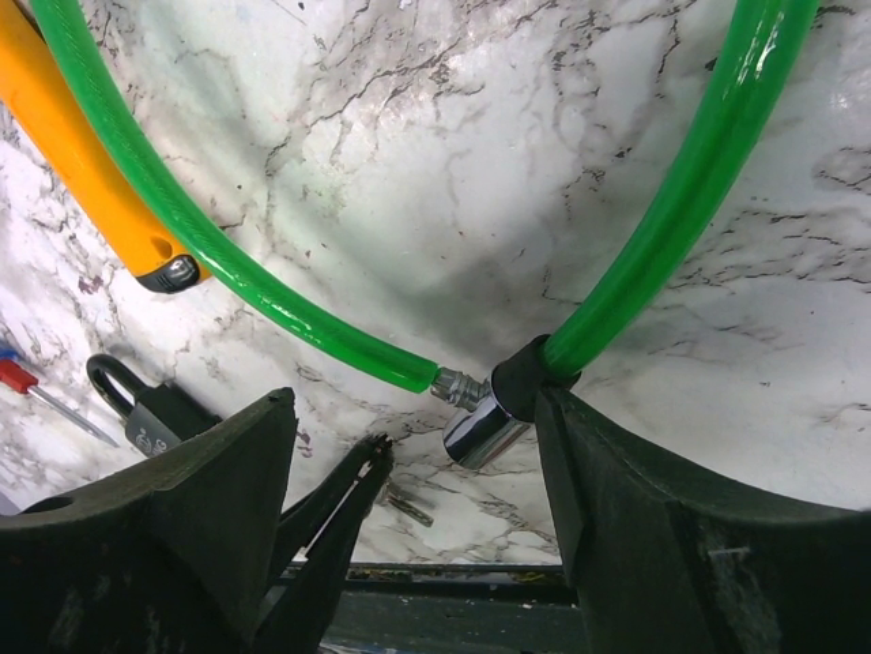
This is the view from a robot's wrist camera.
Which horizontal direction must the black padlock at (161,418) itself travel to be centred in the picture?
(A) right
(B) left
A
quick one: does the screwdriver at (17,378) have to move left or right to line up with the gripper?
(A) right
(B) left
A
